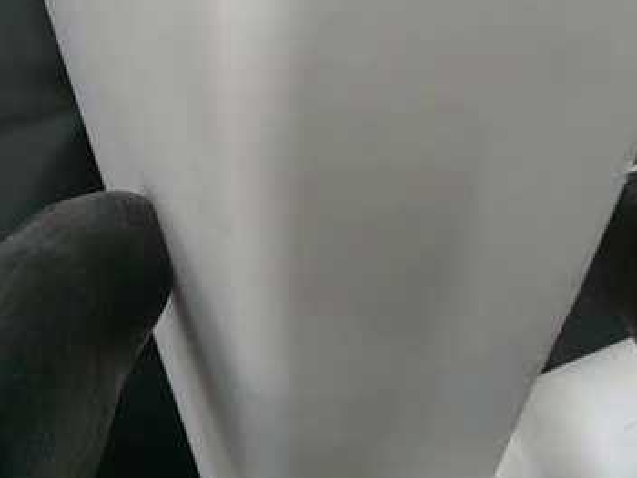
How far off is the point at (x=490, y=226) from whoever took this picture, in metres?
About 0.068 metres from the camera.
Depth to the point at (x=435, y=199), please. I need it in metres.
Looks like 0.063 metres.
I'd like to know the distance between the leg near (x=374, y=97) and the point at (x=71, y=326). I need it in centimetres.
Roughly 3.5 centimetres.
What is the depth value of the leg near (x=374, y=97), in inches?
The leg near (x=374, y=97) sits about 2.2 inches away.
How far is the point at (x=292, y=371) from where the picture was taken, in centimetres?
7.5 centimetres.
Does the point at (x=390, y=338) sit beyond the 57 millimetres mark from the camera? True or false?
True.
